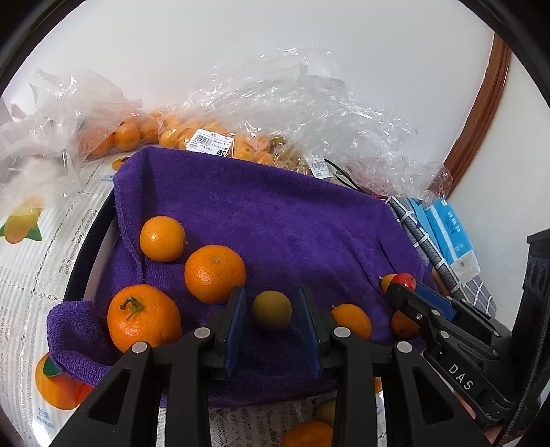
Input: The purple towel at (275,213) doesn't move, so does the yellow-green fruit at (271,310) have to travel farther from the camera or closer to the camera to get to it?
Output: Farther.
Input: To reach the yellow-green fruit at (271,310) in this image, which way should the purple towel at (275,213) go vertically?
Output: Down.
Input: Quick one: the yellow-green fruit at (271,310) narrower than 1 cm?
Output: No.
